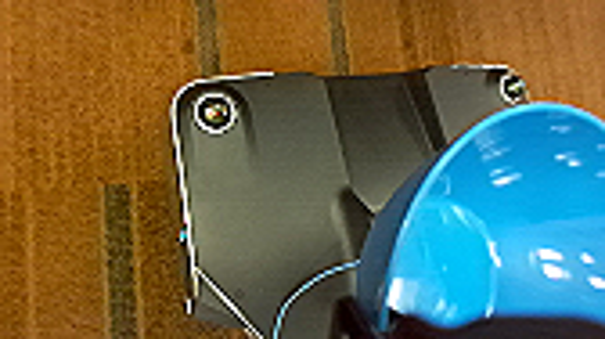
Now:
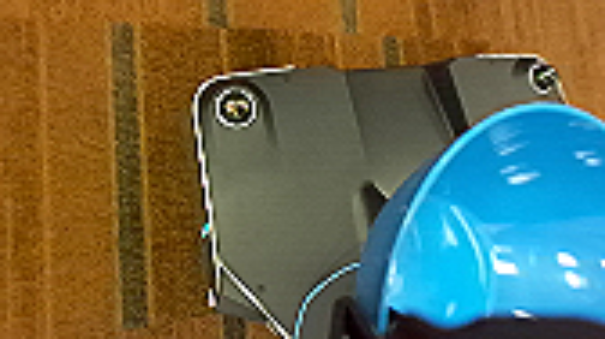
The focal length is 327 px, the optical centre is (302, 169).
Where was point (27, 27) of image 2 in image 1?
out of view
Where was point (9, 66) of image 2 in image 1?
out of view
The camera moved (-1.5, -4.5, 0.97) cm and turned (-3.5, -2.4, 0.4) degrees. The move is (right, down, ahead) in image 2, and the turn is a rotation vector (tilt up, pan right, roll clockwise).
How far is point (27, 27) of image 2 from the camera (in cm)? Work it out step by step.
Same point in image 1: out of view, so can't triangulate
Depth ≈ 65.0 cm
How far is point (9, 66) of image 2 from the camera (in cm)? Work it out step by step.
Same point in image 1: out of view, so can't triangulate
Depth ≈ 63.5 cm
